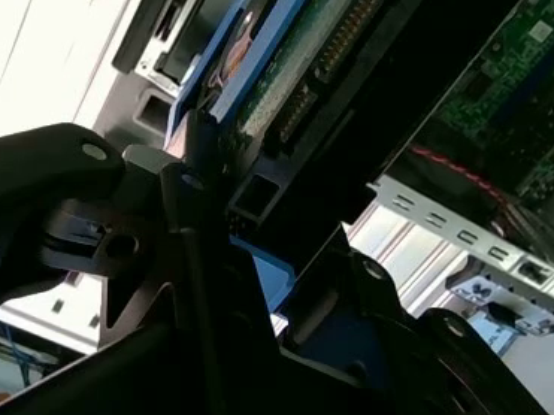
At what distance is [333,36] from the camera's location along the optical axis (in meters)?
0.118

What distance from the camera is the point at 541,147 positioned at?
1.365ft

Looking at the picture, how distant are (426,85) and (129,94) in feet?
1.198

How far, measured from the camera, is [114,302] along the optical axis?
0.379 feet

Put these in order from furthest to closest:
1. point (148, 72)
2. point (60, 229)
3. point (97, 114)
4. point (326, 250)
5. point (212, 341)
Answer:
1. point (97, 114)
2. point (148, 72)
3. point (326, 250)
4. point (60, 229)
5. point (212, 341)

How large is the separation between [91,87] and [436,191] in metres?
0.272

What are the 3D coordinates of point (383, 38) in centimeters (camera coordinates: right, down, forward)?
(2.0, -3.2, 11.6)

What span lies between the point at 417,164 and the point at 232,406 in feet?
0.906

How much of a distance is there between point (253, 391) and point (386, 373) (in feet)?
0.090

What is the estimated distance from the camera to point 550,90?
43.1 centimetres

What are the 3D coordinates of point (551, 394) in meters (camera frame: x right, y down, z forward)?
(0.274, 0.189, 0.624)

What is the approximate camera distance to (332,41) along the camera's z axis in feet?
0.388

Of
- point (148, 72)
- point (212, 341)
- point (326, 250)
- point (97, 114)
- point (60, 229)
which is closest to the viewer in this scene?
point (212, 341)

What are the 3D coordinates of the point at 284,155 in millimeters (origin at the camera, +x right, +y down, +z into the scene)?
(1, -11, 126)

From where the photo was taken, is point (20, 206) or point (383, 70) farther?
point (383, 70)

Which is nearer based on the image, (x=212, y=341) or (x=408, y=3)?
(x=212, y=341)

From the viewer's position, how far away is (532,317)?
1.394 feet

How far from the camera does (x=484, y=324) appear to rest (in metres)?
0.549

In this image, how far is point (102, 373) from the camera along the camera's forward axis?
71 millimetres

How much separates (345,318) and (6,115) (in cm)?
42.2

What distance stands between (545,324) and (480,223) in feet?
0.448

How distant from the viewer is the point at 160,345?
79 millimetres

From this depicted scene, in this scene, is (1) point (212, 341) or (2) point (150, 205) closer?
(1) point (212, 341)
